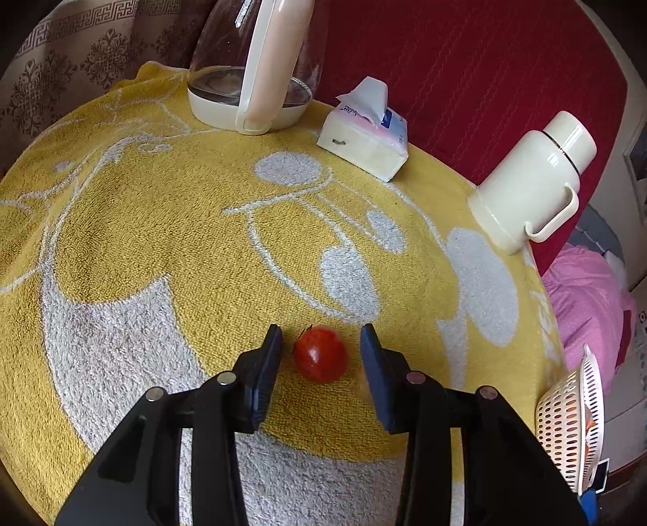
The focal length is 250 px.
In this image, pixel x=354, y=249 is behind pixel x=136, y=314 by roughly 7 cm.
